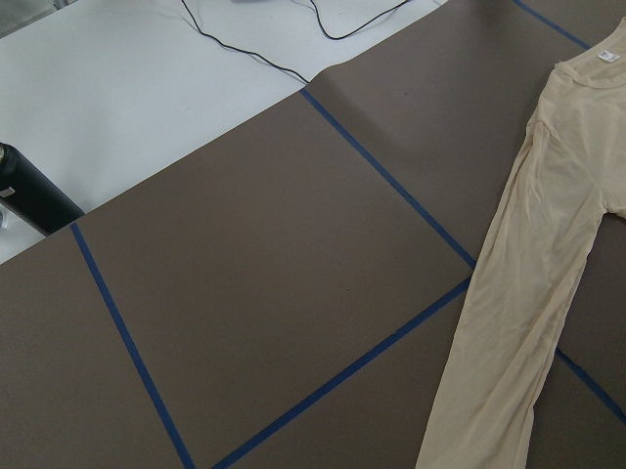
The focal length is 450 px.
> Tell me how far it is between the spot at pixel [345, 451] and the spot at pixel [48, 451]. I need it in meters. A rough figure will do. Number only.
0.34
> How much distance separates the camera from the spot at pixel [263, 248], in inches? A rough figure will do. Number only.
24
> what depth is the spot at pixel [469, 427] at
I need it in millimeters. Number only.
474
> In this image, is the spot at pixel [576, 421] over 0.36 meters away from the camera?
yes
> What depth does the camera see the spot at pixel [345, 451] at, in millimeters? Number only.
480
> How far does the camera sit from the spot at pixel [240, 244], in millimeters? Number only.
610
